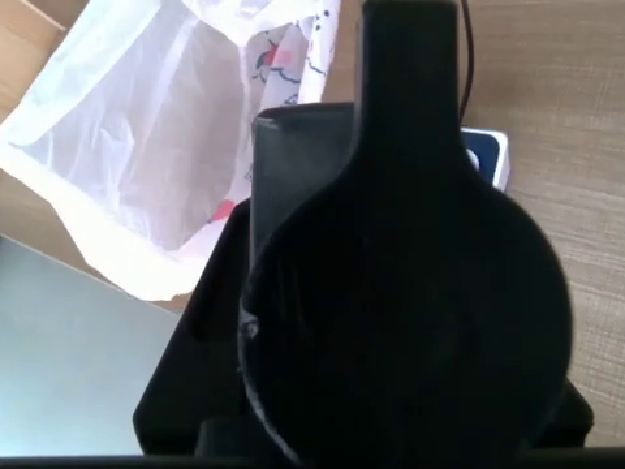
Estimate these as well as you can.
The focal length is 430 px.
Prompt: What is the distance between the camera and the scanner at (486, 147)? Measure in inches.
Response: 11.6 inches.

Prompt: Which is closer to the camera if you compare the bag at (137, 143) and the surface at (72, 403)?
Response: The bag at (137, 143).

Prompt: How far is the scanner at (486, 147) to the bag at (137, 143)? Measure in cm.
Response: 30.9 centimetres.

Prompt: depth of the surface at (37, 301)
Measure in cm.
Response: 171.1 centimetres.

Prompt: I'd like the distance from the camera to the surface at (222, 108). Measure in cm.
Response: 45.6 centimetres.

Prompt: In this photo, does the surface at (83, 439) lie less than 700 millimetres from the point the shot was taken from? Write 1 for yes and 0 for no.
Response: 0

